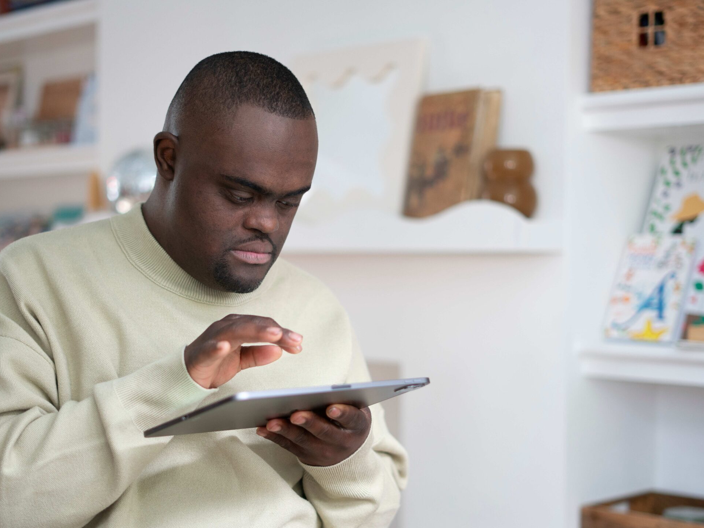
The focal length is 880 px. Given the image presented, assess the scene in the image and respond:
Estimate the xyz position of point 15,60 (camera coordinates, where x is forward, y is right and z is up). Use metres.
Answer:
(3.23, -1.24, 0.75)

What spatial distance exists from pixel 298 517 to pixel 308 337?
0.81ft

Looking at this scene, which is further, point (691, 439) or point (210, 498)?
point (691, 439)

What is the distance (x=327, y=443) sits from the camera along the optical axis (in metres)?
1.05

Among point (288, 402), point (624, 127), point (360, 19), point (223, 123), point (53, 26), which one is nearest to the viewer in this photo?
point (288, 402)

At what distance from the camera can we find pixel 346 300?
2004mm

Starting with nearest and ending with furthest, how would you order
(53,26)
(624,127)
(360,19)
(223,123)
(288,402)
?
(288,402), (223,123), (624,127), (360,19), (53,26)

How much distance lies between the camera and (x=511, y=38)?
1.77 m

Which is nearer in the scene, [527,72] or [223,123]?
[223,123]

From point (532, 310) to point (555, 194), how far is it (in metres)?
0.23

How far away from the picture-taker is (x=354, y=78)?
1.98 m

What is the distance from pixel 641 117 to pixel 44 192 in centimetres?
223

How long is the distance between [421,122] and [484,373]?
0.55 meters

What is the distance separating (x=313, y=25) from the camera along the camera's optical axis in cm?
208

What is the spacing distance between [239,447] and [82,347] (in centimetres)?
24

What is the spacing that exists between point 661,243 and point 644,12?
45 centimetres

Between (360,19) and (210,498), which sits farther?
(360,19)

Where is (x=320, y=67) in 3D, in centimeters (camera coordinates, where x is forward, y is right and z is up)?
(203, -7, 46)

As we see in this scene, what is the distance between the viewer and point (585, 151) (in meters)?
1.74

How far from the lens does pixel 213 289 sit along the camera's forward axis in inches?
46.2

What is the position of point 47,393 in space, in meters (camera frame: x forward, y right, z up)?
(1.05, -0.36, -0.15)

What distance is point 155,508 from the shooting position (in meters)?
1.07

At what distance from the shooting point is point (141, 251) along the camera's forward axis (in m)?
1.16
